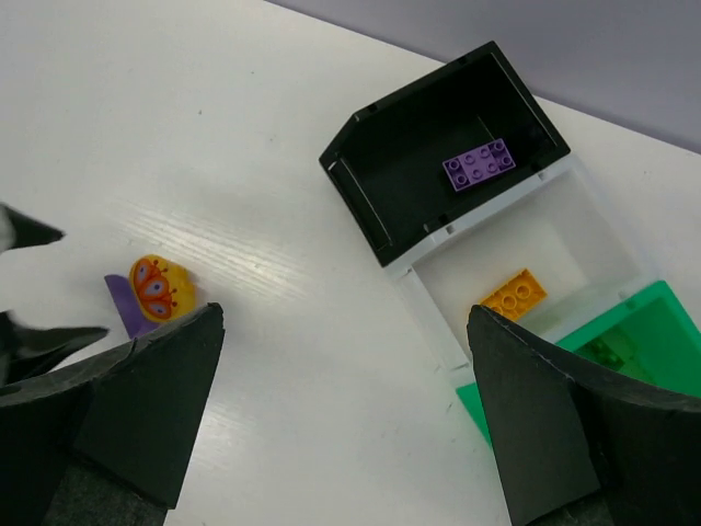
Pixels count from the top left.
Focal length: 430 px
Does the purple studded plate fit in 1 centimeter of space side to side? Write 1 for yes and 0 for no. 0
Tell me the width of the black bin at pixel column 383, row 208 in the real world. 11.9 centimeters
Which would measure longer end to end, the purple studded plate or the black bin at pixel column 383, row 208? the black bin
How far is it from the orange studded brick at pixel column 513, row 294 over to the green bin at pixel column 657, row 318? 11.3 centimeters
